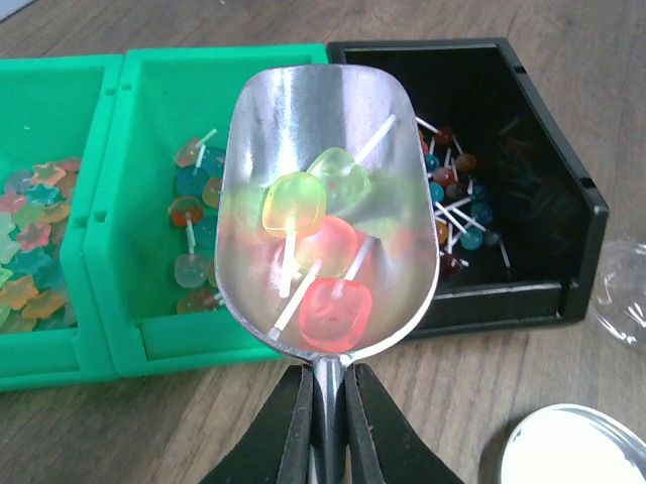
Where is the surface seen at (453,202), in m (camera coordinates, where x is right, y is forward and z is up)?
(0.089, 0.278, 0.031)

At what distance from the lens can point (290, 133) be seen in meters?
0.14

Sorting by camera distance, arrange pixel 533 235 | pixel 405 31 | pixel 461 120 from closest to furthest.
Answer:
pixel 533 235
pixel 461 120
pixel 405 31

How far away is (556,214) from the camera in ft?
0.70

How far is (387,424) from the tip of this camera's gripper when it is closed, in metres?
0.03

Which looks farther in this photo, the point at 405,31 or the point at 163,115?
the point at 405,31

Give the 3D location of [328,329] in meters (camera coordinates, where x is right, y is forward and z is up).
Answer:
(0.000, 0.104, -0.022)

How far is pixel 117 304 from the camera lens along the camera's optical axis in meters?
0.17

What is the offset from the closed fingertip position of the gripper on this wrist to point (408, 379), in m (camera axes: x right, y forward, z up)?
(0.045, 0.127, -0.041)

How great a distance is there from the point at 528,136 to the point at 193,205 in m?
0.21

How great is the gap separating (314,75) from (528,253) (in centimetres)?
17.2

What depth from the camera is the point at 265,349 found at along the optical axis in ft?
0.63

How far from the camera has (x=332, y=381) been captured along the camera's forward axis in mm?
84

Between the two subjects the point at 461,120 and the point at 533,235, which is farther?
the point at 461,120

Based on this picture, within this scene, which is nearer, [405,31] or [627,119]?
[627,119]

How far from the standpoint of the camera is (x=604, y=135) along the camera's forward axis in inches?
12.97

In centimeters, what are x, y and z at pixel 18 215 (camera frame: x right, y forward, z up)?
(-20.6, 26.1, 2.0)

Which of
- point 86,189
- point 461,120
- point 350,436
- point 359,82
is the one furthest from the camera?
point 461,120

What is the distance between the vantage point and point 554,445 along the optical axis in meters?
0.20

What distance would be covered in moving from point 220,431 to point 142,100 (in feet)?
0.62

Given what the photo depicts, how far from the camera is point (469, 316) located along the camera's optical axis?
0.20 metres

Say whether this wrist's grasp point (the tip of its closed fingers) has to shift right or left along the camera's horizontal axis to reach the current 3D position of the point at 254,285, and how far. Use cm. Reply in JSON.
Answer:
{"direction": "left", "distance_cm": 2.0}

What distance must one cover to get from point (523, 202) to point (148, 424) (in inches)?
9.74

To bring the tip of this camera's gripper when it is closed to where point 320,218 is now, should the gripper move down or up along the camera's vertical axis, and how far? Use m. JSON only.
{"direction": "up", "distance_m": 0.043}

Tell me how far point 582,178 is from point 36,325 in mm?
307

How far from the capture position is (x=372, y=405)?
7.1 centimetres

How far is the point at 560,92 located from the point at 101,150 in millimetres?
374
